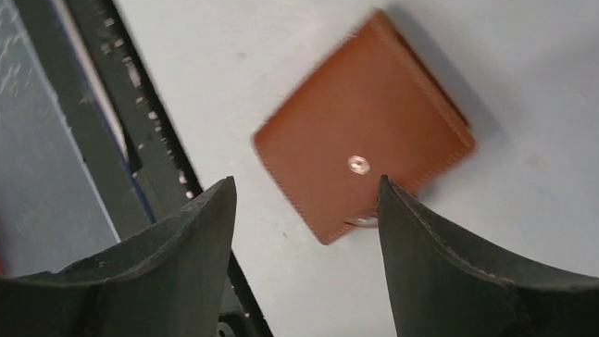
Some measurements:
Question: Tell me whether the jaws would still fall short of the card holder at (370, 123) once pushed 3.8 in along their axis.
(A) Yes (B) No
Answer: (B)

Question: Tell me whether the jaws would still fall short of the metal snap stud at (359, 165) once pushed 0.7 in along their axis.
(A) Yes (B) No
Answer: (A)

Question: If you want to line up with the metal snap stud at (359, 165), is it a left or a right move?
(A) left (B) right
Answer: (B)

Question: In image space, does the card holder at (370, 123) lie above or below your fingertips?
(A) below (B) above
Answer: (B)

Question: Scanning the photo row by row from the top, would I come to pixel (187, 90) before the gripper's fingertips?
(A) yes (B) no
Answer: (A)

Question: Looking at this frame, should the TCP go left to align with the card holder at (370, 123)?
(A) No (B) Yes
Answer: (A)

